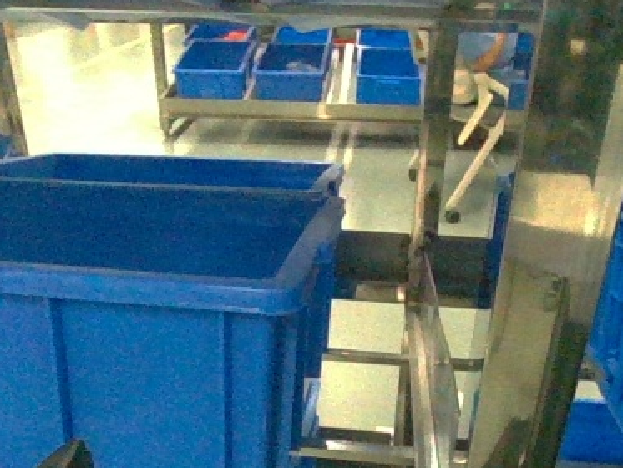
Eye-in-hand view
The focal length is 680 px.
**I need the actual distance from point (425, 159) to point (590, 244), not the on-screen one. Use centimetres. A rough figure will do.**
77 centimetres.

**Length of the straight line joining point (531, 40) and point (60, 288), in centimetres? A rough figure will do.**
27 centimetres.

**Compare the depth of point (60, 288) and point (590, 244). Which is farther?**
Point (60, 288).

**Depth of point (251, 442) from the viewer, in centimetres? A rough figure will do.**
39 centimetres.

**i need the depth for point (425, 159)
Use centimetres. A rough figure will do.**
99 centimetres.

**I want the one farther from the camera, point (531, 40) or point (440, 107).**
Point (440, 107).

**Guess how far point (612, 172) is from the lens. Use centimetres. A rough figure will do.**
22 centimetres.

